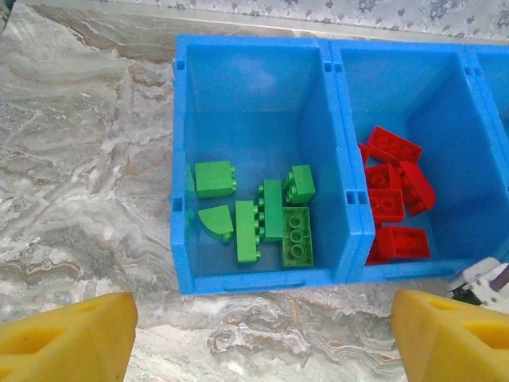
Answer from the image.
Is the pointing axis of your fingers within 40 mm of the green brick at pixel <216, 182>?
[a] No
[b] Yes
[a] No

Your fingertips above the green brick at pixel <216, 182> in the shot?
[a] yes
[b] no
[b] no

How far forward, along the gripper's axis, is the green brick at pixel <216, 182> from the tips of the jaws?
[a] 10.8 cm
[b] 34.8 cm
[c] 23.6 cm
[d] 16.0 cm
[c] 23.6 cm

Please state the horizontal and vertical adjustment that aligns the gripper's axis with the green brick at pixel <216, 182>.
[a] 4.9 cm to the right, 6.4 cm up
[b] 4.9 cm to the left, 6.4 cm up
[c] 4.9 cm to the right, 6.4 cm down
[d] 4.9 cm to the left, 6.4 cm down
[d] 4.9 cm to the left, 6.4 cm down

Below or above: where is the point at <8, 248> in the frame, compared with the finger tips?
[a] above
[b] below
[a] above

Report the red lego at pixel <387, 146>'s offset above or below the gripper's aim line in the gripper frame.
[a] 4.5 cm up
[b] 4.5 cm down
[b] 4.5 cm down

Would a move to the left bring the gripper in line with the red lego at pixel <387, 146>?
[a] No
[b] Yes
[a] No

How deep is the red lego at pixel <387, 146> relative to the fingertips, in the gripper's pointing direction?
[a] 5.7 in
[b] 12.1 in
[b] 12.1 in

